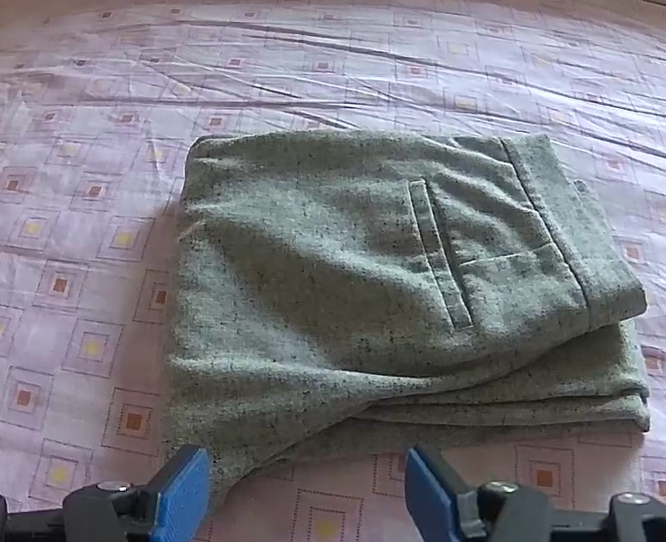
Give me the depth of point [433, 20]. Around 55.1 centimeters
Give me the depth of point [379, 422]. Around 32.5 centimeters
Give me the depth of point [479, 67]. Around 50.7 centimeters
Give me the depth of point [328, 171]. Around 38.7 centimeters
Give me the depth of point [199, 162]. Around 39.6 centimeters
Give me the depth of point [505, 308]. Around 32.4 centimeters
